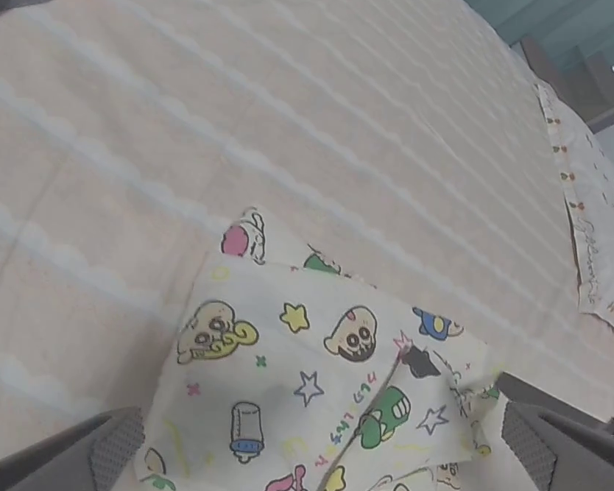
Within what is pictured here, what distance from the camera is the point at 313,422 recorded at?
0.252m

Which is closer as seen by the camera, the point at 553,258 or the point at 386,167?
the point at 386,167

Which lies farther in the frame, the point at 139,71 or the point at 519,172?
the point at 519,172

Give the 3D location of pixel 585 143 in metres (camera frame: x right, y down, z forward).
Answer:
(0.795, -0.286, 0.908)

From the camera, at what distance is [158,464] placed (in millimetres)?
200

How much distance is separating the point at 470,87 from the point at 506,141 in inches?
5.40

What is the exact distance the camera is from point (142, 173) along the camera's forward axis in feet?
0.887

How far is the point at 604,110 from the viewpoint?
123.3 centimetres

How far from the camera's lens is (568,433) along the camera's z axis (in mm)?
68

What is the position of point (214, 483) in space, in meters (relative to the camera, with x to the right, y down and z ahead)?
(-0.058, 0.148, 0.213)

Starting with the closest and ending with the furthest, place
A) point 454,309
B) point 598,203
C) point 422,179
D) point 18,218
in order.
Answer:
point 18,218 → point 454,309 → point 422,179 → point 598,203

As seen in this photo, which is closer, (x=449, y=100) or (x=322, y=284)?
(x=322, y=284)

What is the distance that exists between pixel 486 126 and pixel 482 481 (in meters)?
0.614

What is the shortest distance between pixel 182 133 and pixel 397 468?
328mm

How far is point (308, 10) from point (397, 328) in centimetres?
42.7

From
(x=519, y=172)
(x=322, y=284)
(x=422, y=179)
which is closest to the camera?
(x=322, y=284)

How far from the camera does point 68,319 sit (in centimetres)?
21.2

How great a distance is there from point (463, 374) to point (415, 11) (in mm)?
719

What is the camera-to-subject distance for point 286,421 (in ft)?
0.781

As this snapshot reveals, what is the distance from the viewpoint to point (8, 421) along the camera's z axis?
17.3 cm

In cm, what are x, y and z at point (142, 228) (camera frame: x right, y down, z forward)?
(-11.7, -1.1, 25.8)

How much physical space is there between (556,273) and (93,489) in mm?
797

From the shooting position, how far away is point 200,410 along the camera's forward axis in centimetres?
21.6
